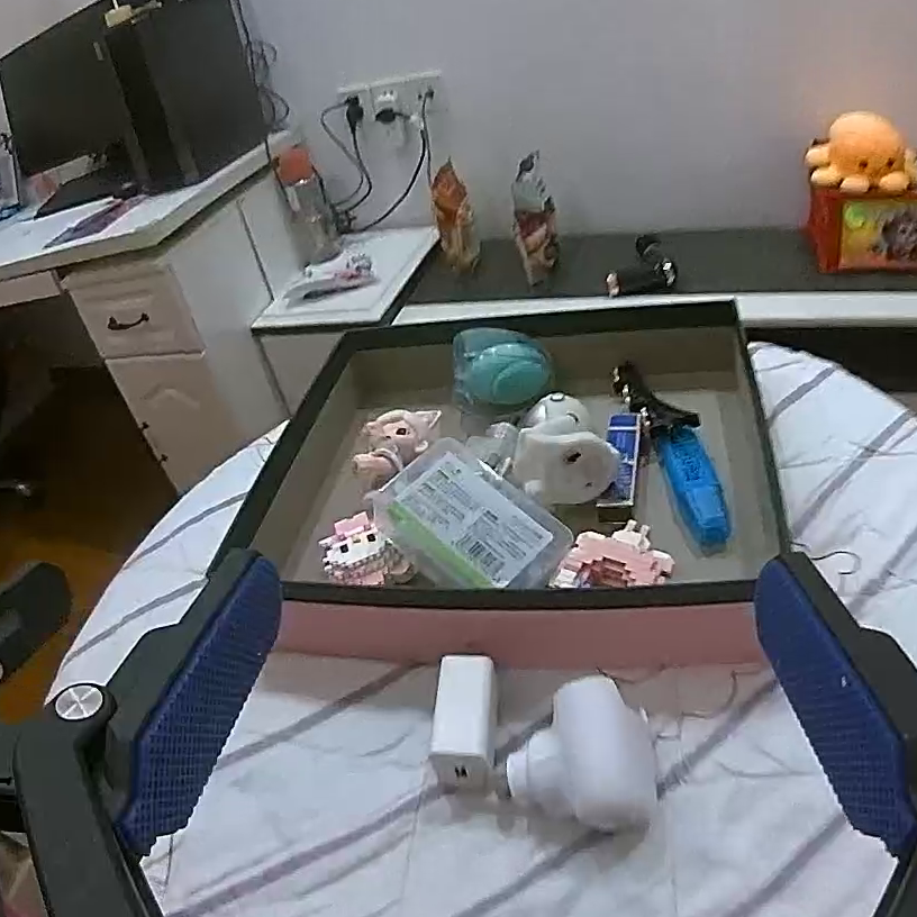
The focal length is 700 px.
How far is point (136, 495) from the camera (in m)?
1.65
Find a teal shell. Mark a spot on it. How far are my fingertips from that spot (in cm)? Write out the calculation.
Where the fingertips would meet: at (519, 569), depth ~ 12.9 cm
Teal shell: at (502, 368), depth ~ 45.2 cm
Ahead = object depth - fingertip depth = 45.2 - 12.9 = 32.3 cm
Right of the fingertips ~ -0.8 cm
Down from the fingertips ~ -4.3 cm
Distance = sqrt(ahead**2 + right**2 + down**2) = sqrt(32.3**2 + (-0.8)**2 + (-4.3)**2) = 32.6 cm
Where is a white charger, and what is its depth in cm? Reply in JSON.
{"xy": [463, 722], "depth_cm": 25.7}
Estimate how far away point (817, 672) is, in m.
0.09
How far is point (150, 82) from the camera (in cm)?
111.1
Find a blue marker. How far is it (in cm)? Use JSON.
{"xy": [697, 491], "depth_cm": 35.9}
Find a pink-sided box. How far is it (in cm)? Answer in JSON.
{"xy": [528, 637], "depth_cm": 29.5}
